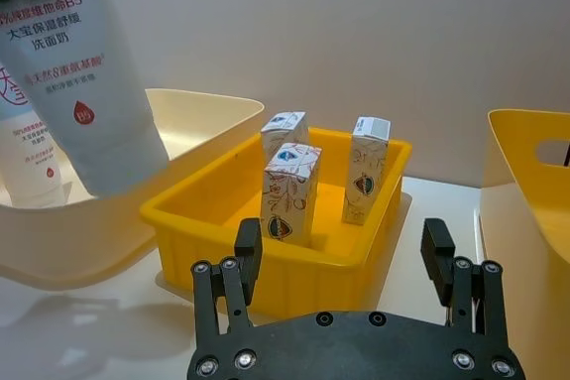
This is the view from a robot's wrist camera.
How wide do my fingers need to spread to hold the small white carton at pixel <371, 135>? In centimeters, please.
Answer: 3.3 cm.
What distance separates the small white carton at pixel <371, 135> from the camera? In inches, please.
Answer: 14.5 in.
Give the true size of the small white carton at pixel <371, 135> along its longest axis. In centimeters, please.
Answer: 10.9 cm.
